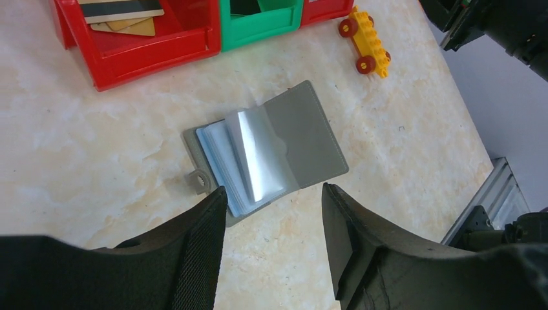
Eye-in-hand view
To move the red plastic bin near x=124, y=57 closer to the middle of the picture, which way would it have to go, right or left?
right

Which side of centre would the red plastic bin near x=124, y=57 appear on in a copy of this photo wrongly mirrored left-to-right once, right or left?
right

